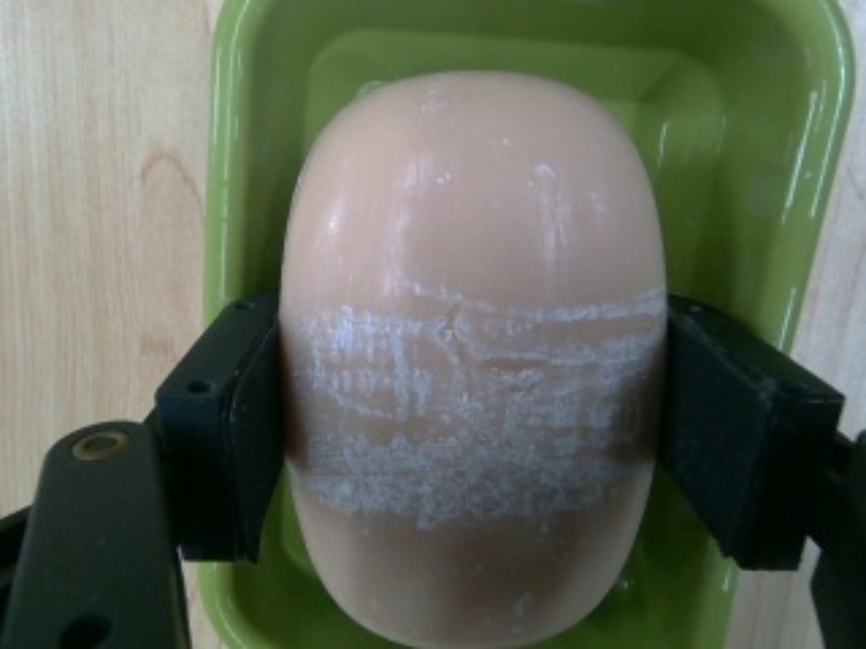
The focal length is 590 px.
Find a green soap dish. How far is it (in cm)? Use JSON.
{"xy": [780, 123], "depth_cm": 8.3}
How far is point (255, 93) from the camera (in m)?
0.088
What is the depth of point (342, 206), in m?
0.069
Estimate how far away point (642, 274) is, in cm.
7.1
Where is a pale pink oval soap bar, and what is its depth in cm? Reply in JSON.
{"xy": [469, 352], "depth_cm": 6.5}
